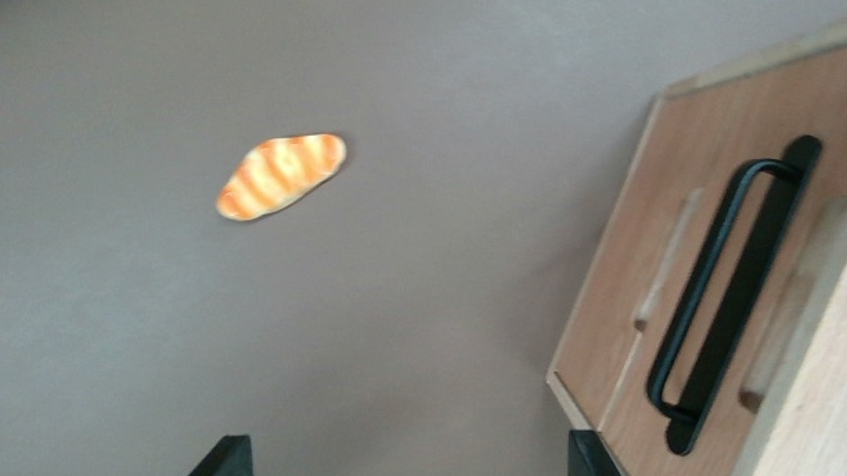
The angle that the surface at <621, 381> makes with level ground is 88°.
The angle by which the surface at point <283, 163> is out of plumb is 77°.
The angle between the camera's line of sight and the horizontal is 83°.
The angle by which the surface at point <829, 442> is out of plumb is 89°.
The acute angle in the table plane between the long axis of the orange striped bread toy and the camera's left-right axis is 33°.
